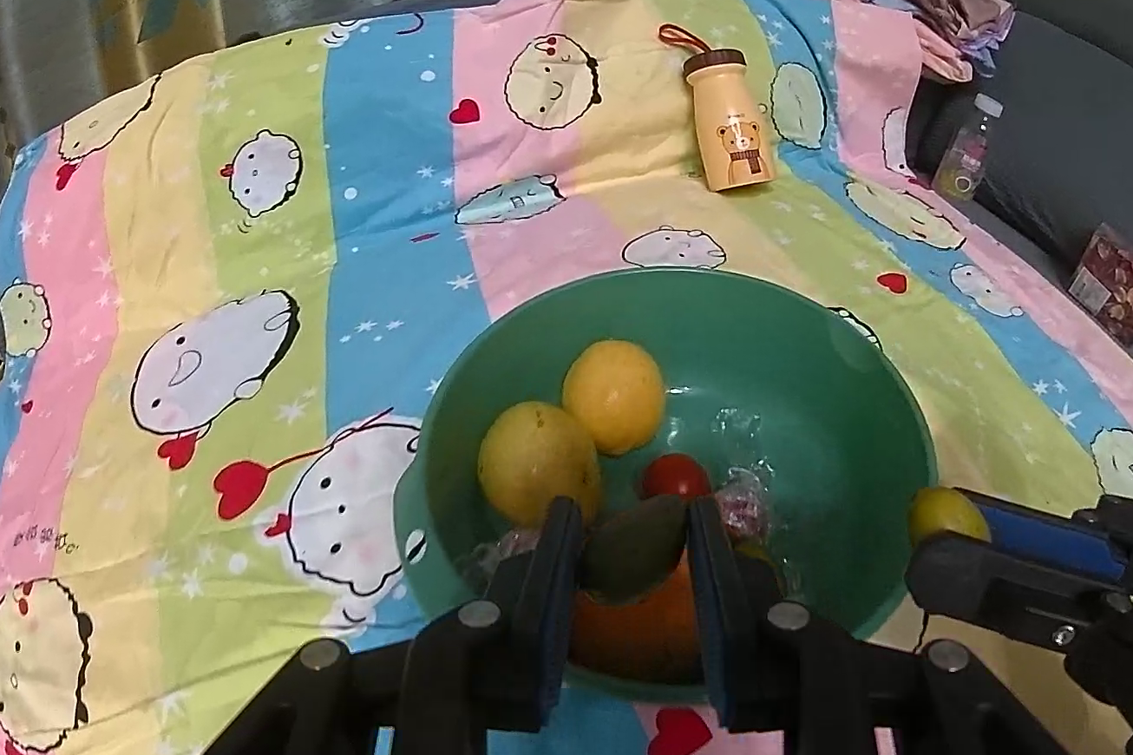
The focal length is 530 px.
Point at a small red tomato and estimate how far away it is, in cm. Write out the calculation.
Location: (676, 478)
Opposite edges: (641, 477), (707, 474)
Span in the image = sqrt((707 - 641)^2 + (477 - 474)^2) = 66 px
Physical span: about 3.1 cm
Distance = focal length * physical span / span in the image = 530 * 3.1 / 66 = 24.9 cm
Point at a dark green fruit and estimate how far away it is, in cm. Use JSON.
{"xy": [635, 548], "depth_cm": 10.9}
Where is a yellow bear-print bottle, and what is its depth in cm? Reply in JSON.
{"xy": [728, 131], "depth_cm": 45.1}
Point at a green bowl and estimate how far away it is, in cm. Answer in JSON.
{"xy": [813, 352], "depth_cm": 25.3}
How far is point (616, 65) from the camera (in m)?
0.450
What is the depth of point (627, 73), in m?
0.456
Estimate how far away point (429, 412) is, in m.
0.200
